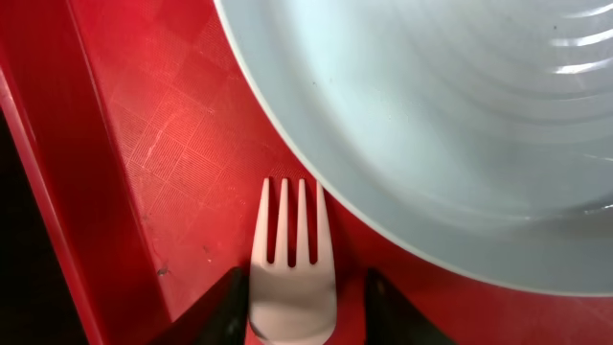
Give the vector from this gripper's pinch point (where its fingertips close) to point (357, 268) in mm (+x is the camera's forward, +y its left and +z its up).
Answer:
(4, -17, 3)

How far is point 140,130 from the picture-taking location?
0.300 ft

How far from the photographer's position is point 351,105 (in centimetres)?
8.7

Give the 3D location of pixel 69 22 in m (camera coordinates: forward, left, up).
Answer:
(0.085, 0.066, 0.042)

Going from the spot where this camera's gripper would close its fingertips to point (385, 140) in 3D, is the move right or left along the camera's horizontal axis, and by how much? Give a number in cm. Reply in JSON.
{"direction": "right", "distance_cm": 2.4}

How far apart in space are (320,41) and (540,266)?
0.279 ft

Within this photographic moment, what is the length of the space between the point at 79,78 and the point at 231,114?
43 mm

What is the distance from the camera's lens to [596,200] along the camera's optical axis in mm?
89

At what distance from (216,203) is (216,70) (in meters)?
0.039

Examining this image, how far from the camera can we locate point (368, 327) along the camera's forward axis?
0.088 m

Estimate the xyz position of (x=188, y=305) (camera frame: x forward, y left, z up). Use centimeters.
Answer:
(10.1, 3.9, -4.3)

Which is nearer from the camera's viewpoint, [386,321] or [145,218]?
[386,321]

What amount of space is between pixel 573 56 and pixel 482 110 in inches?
1.11

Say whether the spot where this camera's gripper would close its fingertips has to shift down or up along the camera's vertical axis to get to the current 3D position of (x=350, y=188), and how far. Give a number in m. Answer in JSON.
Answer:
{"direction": "up", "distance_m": 0.030}

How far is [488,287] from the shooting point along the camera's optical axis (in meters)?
0.101

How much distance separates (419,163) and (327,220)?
0.032 meters

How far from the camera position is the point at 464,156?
0.090 meters

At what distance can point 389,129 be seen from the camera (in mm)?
89

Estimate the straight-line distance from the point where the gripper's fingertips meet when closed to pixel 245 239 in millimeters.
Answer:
22

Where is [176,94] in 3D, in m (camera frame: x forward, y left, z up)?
(0.090, 0.038, 0.023)

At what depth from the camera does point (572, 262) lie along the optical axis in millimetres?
82

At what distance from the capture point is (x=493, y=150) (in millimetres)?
90

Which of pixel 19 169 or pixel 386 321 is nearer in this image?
pixel 386 321
